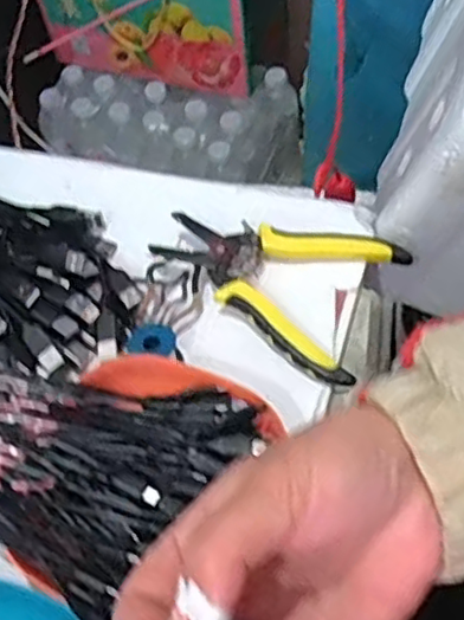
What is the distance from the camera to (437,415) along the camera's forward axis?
0.867 ft

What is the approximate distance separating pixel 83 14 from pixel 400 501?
93.1 centimetres

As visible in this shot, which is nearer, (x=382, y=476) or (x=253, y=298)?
(x=382, y=476)

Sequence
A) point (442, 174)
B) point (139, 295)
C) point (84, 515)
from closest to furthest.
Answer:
point (84, 515) → point (442, 174) → point (139, 295)

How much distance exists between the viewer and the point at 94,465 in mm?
391

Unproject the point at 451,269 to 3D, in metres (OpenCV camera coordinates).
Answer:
(0.155, -0.029, 0.527)

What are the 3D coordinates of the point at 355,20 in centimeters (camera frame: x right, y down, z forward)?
(12.9, -30.1, 76.1)

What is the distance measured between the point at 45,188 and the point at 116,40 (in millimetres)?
539

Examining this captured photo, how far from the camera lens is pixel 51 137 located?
1092mm

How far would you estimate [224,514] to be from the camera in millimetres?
242

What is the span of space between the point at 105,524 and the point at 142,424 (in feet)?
0.18

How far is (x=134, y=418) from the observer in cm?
41.2

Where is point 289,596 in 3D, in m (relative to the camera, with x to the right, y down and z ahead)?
(0.021, 0.103, 0.277)

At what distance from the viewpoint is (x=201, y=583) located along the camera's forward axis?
23.0 centimetres

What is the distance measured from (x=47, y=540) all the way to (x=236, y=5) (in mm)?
727

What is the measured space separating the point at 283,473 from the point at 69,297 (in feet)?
0.85

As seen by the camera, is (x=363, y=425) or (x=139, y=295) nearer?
(x=363, y=425)

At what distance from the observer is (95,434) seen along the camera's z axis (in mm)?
403

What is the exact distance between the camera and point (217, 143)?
0.99m

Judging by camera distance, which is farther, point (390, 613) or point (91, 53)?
point (91, 53)

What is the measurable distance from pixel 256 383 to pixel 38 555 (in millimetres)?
158

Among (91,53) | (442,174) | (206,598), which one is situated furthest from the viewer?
(91,53)

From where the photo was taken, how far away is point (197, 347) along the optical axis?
18.91 inches
